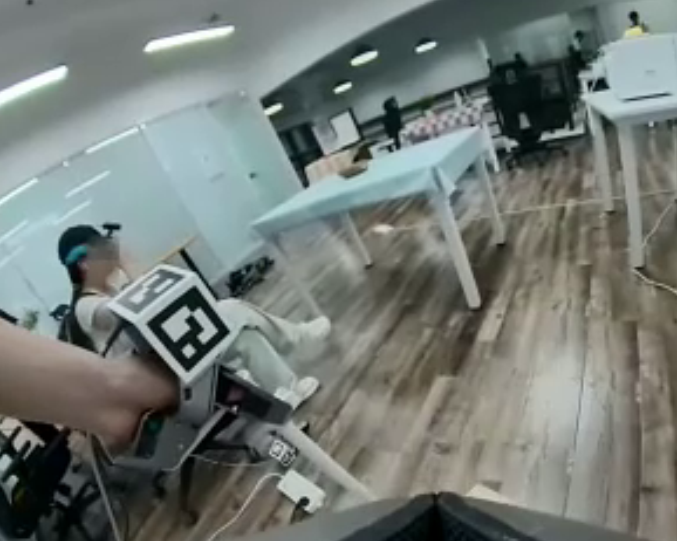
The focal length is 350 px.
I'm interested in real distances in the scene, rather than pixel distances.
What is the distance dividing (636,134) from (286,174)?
5287mm

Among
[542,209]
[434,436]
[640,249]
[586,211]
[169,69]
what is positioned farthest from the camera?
[169,69]

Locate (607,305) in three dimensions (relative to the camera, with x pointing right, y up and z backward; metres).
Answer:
(1.127, -0.120, -1.215)

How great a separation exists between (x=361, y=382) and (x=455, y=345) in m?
0.47

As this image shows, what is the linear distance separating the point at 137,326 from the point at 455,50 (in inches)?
226.18

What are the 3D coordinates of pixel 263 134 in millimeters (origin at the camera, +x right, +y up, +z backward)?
(-1302, 2275, -6090)

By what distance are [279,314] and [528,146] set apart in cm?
302.9

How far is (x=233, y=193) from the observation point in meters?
5.63

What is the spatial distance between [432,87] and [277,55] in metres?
2.36

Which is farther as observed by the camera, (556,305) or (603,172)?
(603,172)

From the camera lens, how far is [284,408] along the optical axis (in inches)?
14.15

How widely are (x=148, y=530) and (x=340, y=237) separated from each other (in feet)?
10.34

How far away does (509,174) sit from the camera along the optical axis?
3381mm

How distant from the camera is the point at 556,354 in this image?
1151mm

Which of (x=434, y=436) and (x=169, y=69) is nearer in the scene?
(x=434, y=436)

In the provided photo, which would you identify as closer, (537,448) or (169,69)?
(537,448)

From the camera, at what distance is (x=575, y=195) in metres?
2.28

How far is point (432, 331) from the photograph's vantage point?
66.80 inches

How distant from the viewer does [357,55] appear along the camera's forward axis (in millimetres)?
5453

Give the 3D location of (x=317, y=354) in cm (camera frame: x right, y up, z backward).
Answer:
(-13.2, -48.3, -205.2)

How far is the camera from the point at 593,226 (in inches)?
70.90

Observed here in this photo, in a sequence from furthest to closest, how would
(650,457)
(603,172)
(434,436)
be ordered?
1. (603,172)
2. (434,436)
3. (650,457)

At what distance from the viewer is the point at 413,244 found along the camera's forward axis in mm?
2829
